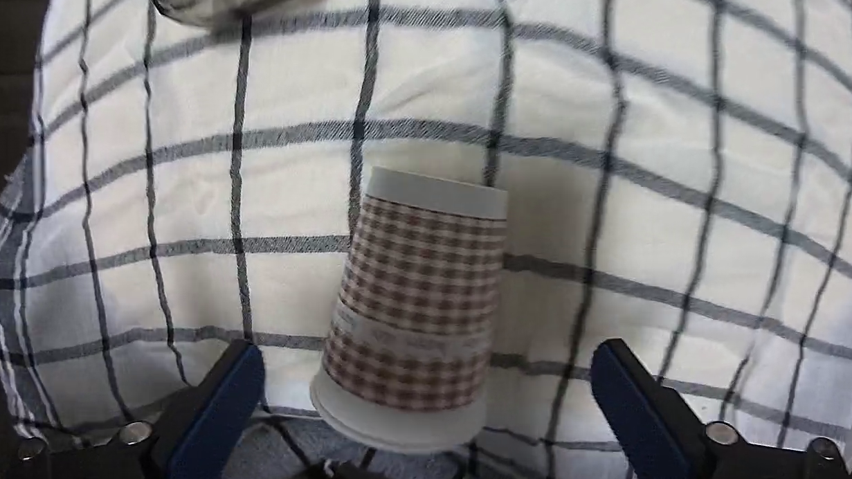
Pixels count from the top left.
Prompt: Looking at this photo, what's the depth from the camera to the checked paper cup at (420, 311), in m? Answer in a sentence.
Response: Relative to the camera, the checked paper cup at (420, 311) sits at a depth of 0.134 meters.

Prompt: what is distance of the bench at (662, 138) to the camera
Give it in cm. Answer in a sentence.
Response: The camera sees the bench at (662, 138) at a depth of 16.7 centimeters.

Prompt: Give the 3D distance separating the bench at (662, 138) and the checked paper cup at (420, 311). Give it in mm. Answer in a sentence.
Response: Measured point to point, the bench at (662, 138) and the checked paper cup at (420, 311) are 131 millimeters apart.

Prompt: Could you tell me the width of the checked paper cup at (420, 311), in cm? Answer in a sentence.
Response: To grasp the checked paper cup at (420, 311), the gripper must open about 5.7 centimeters.

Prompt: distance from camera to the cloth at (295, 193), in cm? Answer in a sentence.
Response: The range from the camera to the cloth at (295, 193) is 19.0 centimeters.

